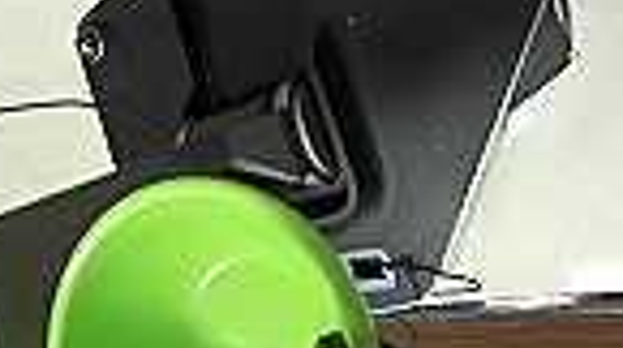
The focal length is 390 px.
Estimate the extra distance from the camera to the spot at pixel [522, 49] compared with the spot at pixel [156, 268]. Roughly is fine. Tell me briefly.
Around 192 mm deeper.

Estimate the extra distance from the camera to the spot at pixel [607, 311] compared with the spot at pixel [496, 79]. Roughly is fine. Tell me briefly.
Around 296 mm deeper.

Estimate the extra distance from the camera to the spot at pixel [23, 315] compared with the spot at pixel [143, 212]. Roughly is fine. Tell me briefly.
Around 52 mm deeper.

